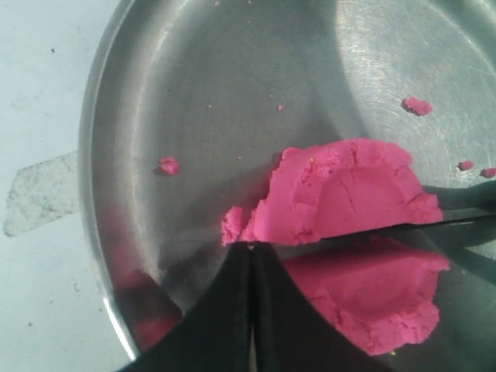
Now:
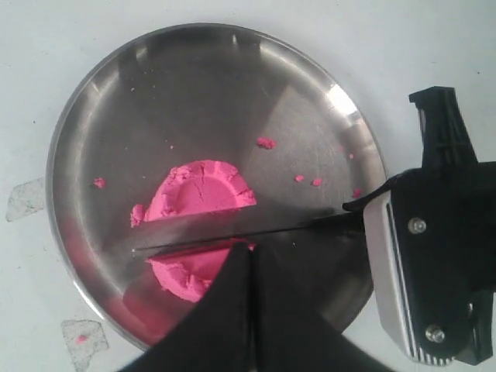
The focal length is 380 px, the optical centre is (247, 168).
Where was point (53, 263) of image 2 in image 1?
[91, 314]
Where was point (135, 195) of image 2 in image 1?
[227, 189]
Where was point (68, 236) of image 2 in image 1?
[120, 267]
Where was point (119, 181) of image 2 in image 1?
[201, 164]
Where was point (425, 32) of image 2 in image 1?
out of view
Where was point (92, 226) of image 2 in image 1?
[159, 245]
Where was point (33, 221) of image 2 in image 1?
[55, 235]
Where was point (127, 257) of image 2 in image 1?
hidden
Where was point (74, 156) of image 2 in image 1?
[127, 115]
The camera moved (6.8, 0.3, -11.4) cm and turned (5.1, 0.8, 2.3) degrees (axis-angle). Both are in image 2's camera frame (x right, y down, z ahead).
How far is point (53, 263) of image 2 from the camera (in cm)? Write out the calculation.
Match in image 1: (91, 314)
Lens distortion: small
Corrected for the turn = (91, 314) rotated by (-5.1, -0.8, -2.3) degrees = (85, 362)
Disparity in y = 362 - 263 = 99 px
Pixels from centre = 362 - 168 = 194 px
Depth = (focal length * move down - pixels from centre * move ahead) / disparity = (380 * 0.3 - 194 * (-11.4)) / 99 = (114 - (-2211.6)) / 99 = 2325.6 / 99 = 23.5 cm
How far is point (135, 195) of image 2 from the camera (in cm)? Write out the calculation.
Match in image 1: (227, 189)
Lens distortion: small
Corrected for the turn = (227, 189) rotated by (-5.1, -0.8, -2.3) degrees = (223, 224)
Disparity in x = 223 - 135 = 88 px
Pixels from centre = 223 - 247 = -24 px
Depth = (focal length * move right - pixels from centre * move ahead) / disparity = (380 * 6.8 - (-24) * (-11.4)) / 88 = (2584 - 273.6) / 88 = 2310.4 / 88 = 26.3 cm
